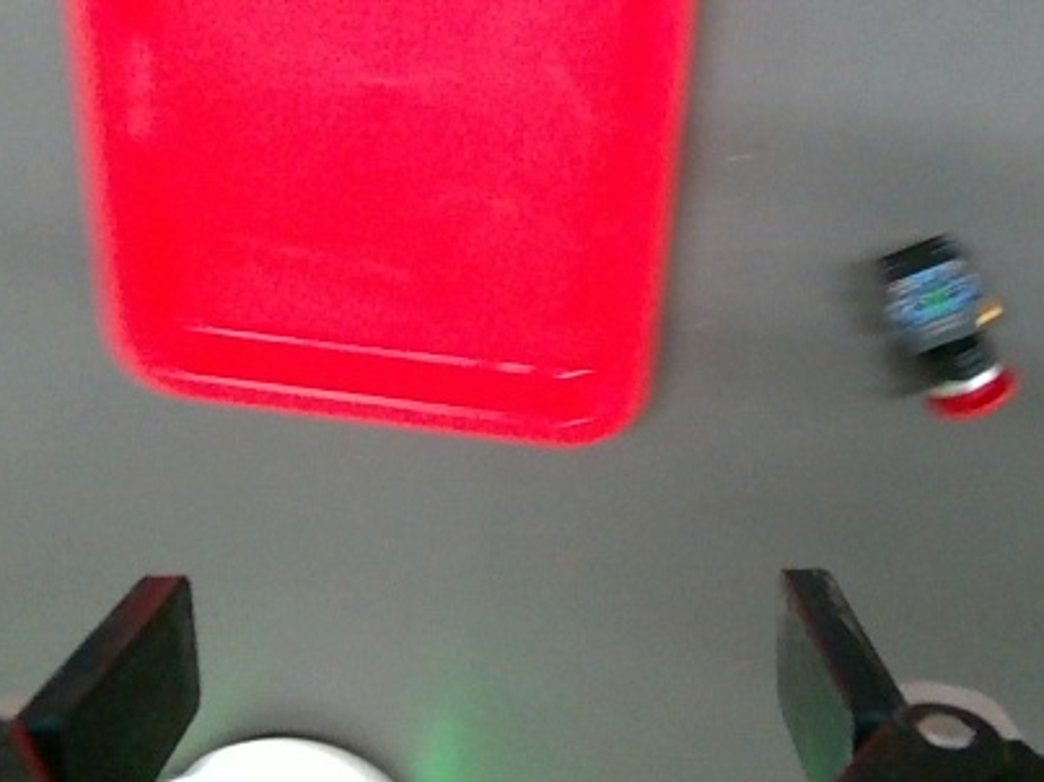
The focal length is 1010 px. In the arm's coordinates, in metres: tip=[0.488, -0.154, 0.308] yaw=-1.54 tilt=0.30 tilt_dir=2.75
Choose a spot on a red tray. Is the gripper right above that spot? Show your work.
Red tray: pixel (379, 45)
Spot straight below the gripper: (615, 157)
Gap right in the image ≈ -0.106 m
Gap up in the image ≈ 0.049 m
Image right, in the arm's axes = (cos(yaw), sin(yaw)) = (cos(-1.54), sin(-1.54)) = (0.031, -1.000)
Image up, in the arm's axes = (-sin(yaw), cos(yaw)) = (1.000, 0.031)
Move = gap right * image right + gap up * image up = -0.106 * (0.031, -1.000) + 0.049 * (1.000, 0.031) = (0.046, 0.108) m
Goal = tip + move = (0.488, -0.154) + (0.046, 0.108) = (0.534, -0.046) m
Length of the move = sqrt(0.046^2 + 0.108^2) = 0.117 m
Lined up (within 0.02 m)? 0.117 >= 0.02, so no
